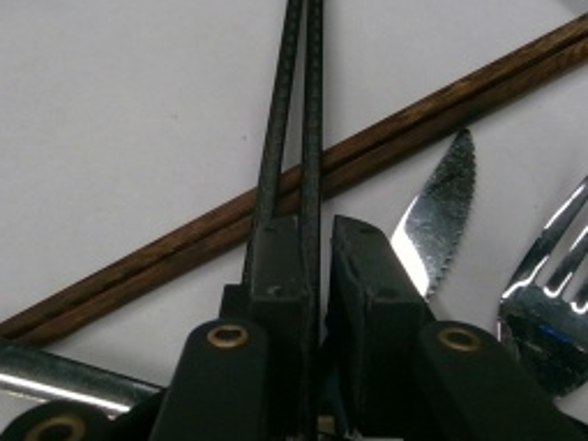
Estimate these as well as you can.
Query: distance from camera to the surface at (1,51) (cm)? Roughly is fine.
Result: 16 cm
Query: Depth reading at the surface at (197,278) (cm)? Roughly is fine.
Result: 12 cm
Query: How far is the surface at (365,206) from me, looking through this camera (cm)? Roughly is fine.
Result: 13 cm
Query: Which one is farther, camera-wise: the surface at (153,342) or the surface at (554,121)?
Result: The surface at (554,121)
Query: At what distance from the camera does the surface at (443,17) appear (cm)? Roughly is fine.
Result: 15 cm
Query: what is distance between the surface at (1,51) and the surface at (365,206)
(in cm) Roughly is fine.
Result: 13 cm
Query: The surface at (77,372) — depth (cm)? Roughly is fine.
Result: 10 cm
